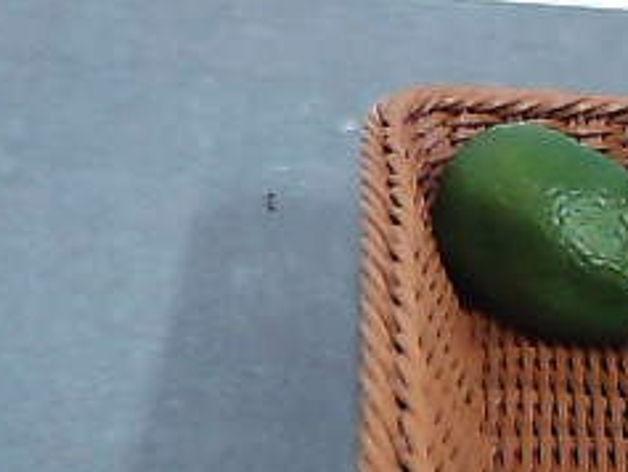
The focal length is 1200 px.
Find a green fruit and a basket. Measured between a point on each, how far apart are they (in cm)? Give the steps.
Green fruit: at (552, 237), depth ≈ 34.6 cm
Basket: at (491, 430), depth ≈ 33.5 cm
Offset across the image ≈ 5.8 cm
Depth offset = 34.6 - 33.5 = 1.1 cm
Straight-line distance = sqrt(offset across the image^2 + depth offset^2) = sqrt(5.8^2 + 1.1^2) = 5.9 cm
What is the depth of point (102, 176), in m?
0.473
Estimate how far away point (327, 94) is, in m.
0.565
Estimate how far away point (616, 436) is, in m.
0.336
